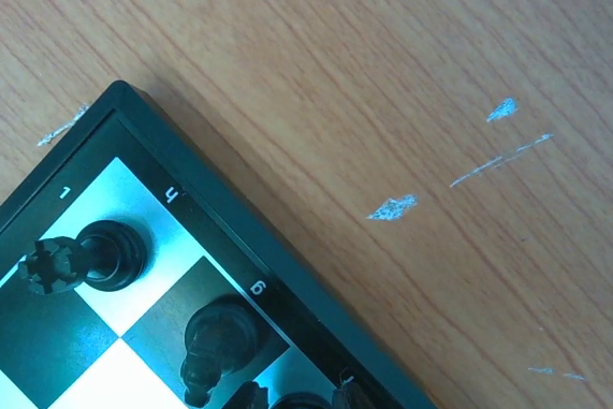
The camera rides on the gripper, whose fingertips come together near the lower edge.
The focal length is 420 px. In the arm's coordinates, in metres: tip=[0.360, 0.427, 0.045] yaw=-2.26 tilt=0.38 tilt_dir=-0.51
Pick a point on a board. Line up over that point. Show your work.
Board: at (52, 354)
Spot straight below the gripper: (306, 392)
Error right in the image ≈ -0.067 m
Error up in the image ≈ 0.007 m
Image right, in the arm's axes = (cos(yaw), sin(yaw)) = (cos(-2.26), sin(-2.26)) = (-0.636, -0.772)
Image up, in the arm's axes = (-sin(yaw), cos(yaw)) = (0.772, -0.636)
Move = error right × image right + error up × image up = -0.067 × (-0.636, -0.772) + 0.007 × (0.772, -0.636) = (0.048, 0.047) m
Goal = tip + move = (0.360, 0.427) + (0.048, 0.047) = (0.408, 0.474) m
Distance to move = √(0.048² + 0.047²) = 0.067 m
Lined up before moving (within 0.02 m)? 0.067 ≥ 0.02, so no
